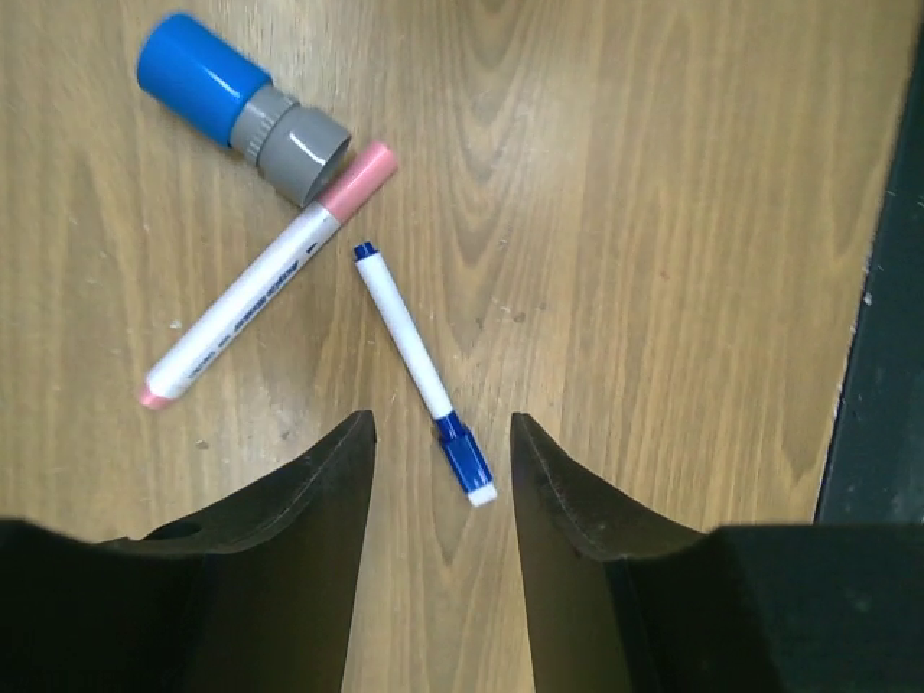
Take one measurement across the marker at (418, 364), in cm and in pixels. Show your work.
Real size ~ 11.1 cm
Edge pixels: (359, 246), (487, 502)
Apparent size = sqrt((487 - 359)**2 + (502 - 246)**2) = 286 px
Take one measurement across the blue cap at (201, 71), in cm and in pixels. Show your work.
Real size ~ 2.5 cm
Edge pixels: (174, 110), (223, 42)
Apparent size = sqrt((223 - 174)**2 + (110 - 42)**2) = 84 px
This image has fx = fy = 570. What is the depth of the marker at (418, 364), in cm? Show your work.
Depth = focal length * real size / apparent size = 570 * 11.1 / 286 = 22.1 cm
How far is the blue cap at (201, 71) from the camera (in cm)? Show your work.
Depth = focal length * real size / apparent size = 570 * 2.5 / 84 = 17.0 cm
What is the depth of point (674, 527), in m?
0.075
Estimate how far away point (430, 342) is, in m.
0.222
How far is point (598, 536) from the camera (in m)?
0.070
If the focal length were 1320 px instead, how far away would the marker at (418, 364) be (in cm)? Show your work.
Depth = focal length * real size / apparent size = 1320 * 11.1 / 286 = 51.2 cm
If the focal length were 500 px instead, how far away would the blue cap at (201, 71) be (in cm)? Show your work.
Depth = focal length * real size / apparent size = 500 * 2.5 / 84 = 14.9 cm
